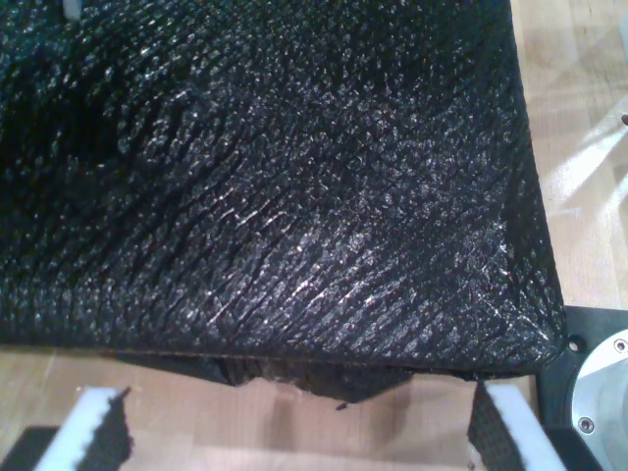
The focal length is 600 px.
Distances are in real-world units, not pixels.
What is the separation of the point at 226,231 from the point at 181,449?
5.25 inches

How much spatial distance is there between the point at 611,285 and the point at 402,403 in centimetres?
15.7

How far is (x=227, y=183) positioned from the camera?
29.2 centimetres

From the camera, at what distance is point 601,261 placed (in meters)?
0.390

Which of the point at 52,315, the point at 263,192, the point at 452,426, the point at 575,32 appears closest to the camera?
the point at 52,315

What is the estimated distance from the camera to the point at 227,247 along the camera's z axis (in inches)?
10.82

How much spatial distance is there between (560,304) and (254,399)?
173 millimetres

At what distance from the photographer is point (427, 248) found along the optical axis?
28.1 centimetres

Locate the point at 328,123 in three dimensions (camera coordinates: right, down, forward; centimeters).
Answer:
(0.7, -6.1, 31.5)

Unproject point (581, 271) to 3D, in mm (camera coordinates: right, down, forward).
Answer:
(171, 20, 387)

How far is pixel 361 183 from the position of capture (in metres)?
0.297

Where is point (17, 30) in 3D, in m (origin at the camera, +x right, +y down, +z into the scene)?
(-0.168, -0.118, 0.340)

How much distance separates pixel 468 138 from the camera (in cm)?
31.9

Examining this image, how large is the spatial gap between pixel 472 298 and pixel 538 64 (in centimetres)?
26.5

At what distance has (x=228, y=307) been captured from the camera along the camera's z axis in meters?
0.264

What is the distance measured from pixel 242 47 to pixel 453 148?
0.429ft

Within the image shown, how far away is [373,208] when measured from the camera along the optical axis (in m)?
0.289

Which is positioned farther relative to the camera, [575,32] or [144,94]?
[575,32]

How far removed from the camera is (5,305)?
26.3cm

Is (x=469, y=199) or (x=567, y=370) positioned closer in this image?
(x=469, y=199)

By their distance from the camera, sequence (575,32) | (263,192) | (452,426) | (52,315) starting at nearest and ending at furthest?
(52,315)
(263,192)
(452,426)
(575,32)

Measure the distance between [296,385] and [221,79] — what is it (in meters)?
0.173
